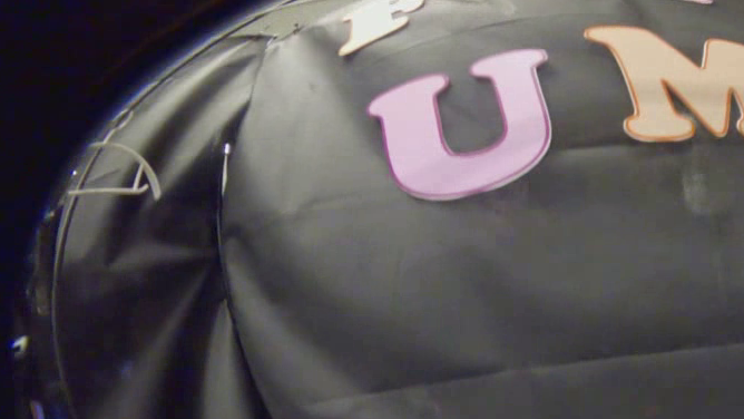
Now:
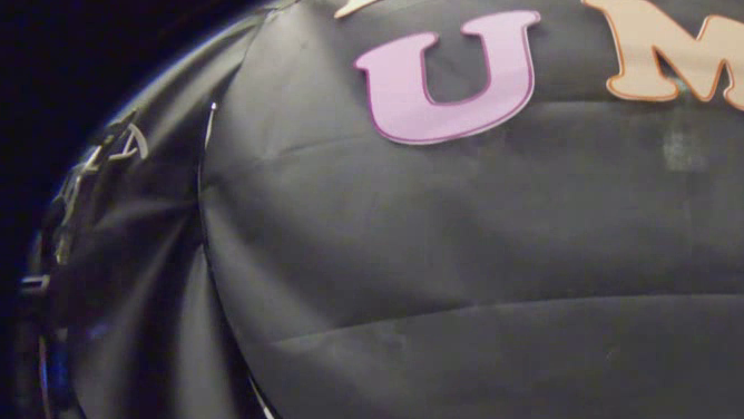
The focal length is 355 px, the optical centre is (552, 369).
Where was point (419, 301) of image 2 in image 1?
[451, 365]
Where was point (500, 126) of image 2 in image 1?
[521, 178]
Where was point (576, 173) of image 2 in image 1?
[602, 226]
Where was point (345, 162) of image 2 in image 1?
[366, 220]
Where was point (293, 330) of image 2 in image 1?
[322, 393]
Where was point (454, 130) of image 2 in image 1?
[476, 184]
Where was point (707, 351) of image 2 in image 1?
out of view
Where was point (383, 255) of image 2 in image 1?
[412, 318]
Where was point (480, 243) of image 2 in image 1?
[511, 304]
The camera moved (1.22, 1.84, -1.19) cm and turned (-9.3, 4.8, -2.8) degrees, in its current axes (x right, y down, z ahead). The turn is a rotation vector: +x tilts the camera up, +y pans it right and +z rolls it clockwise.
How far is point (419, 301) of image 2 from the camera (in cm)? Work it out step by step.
In image 1: (451, 365)
Lens distortion: too large to triangulate
Depth: about 47.4 cm
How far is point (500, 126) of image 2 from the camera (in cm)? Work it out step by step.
In image 1: (521, 178)
Lens distortion: too large to triangulate
Depth: about 37.9 cm
